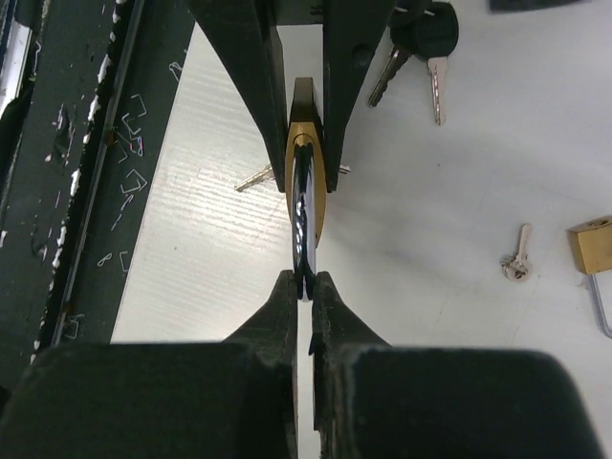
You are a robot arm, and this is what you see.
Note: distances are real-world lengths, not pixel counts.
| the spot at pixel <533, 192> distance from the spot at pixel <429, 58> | 10 cm |
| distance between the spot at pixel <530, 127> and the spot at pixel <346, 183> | 11 cm |
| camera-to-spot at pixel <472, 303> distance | 22 cm |
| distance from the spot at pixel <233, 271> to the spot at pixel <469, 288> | 14 cm |
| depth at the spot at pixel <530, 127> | 21 cm |
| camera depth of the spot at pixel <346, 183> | 22 cm |
